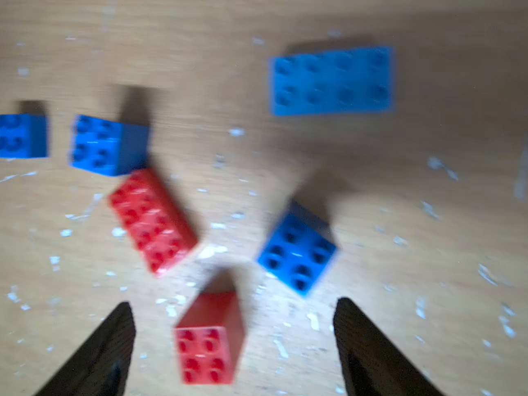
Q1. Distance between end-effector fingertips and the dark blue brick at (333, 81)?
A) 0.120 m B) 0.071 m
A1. A)

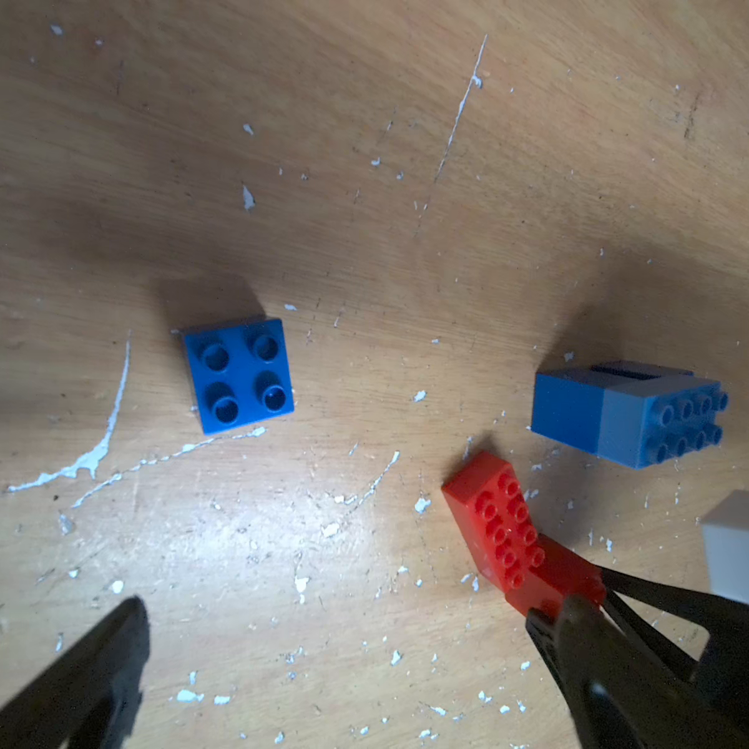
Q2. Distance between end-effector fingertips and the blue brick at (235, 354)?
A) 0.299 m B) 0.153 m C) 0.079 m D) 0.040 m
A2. C)

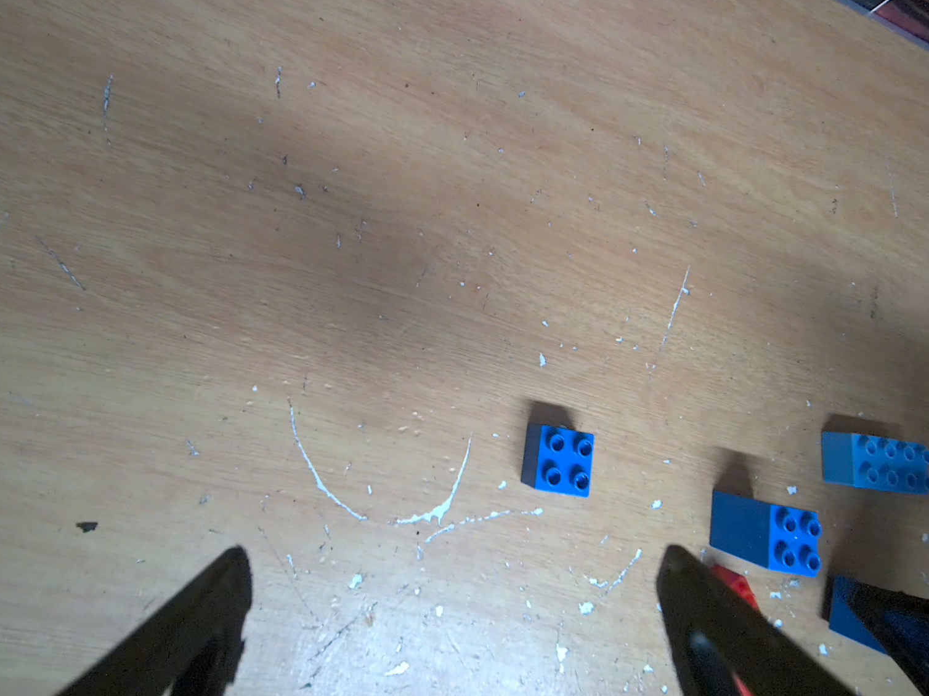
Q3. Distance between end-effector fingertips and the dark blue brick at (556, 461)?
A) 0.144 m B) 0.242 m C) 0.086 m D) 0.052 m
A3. A)

